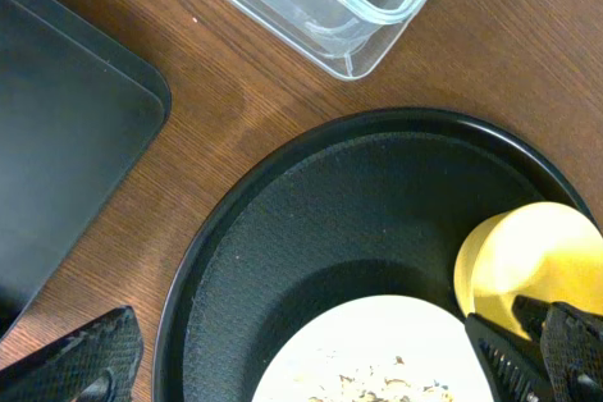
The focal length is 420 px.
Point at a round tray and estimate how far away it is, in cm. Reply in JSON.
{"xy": [342, 223], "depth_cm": 30.7}
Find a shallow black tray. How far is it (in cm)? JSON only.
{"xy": [53, 103], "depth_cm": 25.9}
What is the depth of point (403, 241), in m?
0.320
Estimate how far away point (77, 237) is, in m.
0.260
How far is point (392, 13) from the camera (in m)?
0.214
